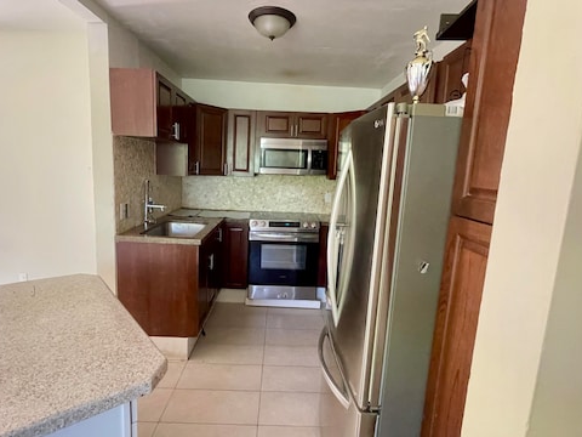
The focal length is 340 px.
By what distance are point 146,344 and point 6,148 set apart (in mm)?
2812

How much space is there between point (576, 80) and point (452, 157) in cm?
72

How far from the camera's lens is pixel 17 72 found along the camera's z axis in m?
2.69

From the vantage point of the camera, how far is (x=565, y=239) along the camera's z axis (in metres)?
0.43

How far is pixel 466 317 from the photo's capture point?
3.12 feet

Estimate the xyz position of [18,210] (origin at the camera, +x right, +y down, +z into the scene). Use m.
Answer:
(-2.30, -0.07, 2.83)

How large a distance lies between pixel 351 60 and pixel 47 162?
9.01 feet

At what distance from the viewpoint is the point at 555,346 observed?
0.45 meters

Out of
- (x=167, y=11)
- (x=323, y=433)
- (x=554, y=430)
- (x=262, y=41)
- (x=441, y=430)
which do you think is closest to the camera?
(x=554, y=430)

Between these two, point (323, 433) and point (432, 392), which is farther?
point (323, 433)

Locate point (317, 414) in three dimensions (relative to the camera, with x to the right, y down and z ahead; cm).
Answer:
(16, 120, 210)

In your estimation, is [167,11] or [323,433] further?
[167,11]

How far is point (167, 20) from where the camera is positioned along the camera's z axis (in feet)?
7.73

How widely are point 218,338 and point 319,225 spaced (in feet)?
4.77

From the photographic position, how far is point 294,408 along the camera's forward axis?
215 centimetres

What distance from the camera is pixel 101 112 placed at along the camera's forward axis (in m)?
2.36

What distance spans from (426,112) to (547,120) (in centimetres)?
68

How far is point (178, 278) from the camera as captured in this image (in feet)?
8.28

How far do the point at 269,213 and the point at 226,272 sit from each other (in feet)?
2.86

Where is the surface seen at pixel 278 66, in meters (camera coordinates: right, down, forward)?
(-0.13, -1.49, 3.34)

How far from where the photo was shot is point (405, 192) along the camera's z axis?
1121 millimetres

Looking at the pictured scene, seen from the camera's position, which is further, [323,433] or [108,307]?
[323,433]

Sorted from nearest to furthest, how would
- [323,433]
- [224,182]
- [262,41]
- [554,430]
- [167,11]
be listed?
[554,430] → [323,433] → [167,11] → [262,41] → [224,182]
